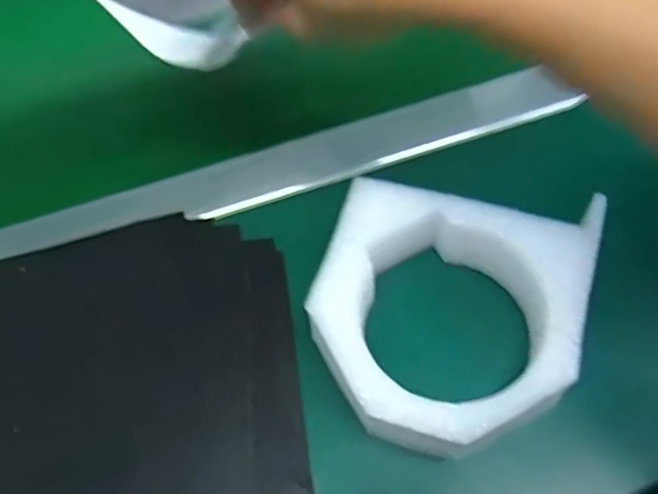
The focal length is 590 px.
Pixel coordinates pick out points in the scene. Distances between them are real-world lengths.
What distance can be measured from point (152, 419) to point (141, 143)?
903 millimetres

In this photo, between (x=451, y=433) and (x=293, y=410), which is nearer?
(x=451, y=433)

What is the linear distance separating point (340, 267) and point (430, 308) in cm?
5.9

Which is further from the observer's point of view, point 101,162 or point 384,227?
point 101,162

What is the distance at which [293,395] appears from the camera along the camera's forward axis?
286mm

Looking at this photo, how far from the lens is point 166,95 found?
1085 mm

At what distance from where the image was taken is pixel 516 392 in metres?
0.244

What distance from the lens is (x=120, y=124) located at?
1.072 m

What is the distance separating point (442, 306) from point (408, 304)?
0.68 inches

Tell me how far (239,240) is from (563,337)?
178mm

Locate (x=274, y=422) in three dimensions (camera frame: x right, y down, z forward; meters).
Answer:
(-0.025, 0.082, 0.276)

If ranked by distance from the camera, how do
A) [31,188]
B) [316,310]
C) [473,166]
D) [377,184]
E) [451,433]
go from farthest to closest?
1. [31,188]
2. [473,166]
3. [377,184]
4. [316,310]
5. [451,433]

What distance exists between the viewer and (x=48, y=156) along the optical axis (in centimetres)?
102.4

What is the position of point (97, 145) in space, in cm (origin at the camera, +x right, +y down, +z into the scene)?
(-41.9, -18.4, 106.9)

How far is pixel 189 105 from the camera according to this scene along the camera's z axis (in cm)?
110.9

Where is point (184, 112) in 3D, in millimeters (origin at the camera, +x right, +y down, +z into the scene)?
(-272, -254, 1108)

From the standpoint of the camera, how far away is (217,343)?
303 mm

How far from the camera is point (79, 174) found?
1066 mm

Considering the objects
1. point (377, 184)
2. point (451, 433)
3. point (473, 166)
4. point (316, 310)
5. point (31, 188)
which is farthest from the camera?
point (31, 188)

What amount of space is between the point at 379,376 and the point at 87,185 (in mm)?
960

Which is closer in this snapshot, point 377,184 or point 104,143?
point 377,184

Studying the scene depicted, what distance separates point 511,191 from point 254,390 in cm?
18.2

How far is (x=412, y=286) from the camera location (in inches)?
12.43
